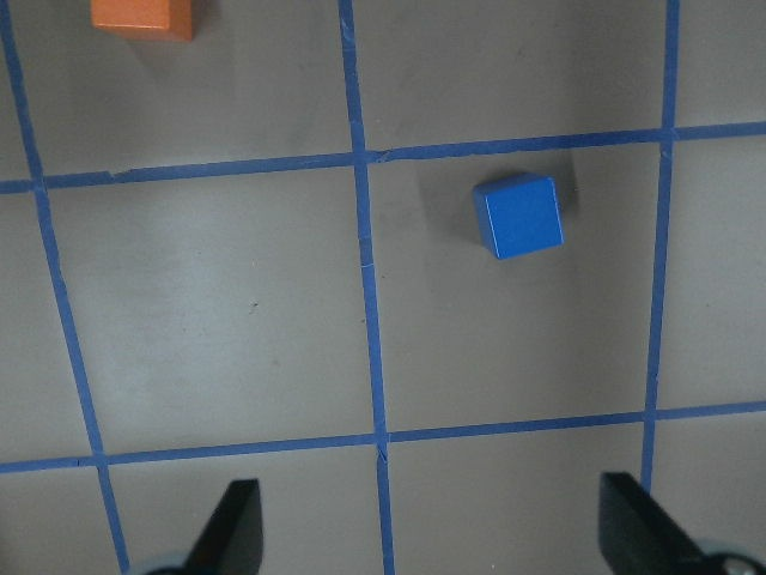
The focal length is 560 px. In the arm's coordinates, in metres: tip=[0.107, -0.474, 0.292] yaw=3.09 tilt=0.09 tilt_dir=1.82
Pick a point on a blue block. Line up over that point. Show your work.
Blue block: pixel (517, 206)
Spot straight below the gripper: (391, 287)
Offset right in the picture ≈ 0.088 m
Offset up in the picture ≈ 0.067 m
Picture right, in the arm's axes = (cos(yaw), sin(yaw)) = (cos(3.09), sin(3.09)) = (-0.999, 0.052)
Picture up, in the arm's axes = (-sin(yaw), cos(yaw)) = (-0.052, -0.999)
Move = offset right * picture right + offset up * picture up = 0.088 * (-0.999, 0.052) + 0.067 * (-0.052, -0.999) = (-0.091, -0.062) m
Target = tip + move = (0.107, -0.474) + (-0.091, -0.062) = (0.016, -0.536) m
Length of the move = sqrt((-0.091)^2 + (-0.062)^2) = 0.110 m
Lined up before moving (within 0.02 m)? 0.110 >= 0.02, so no
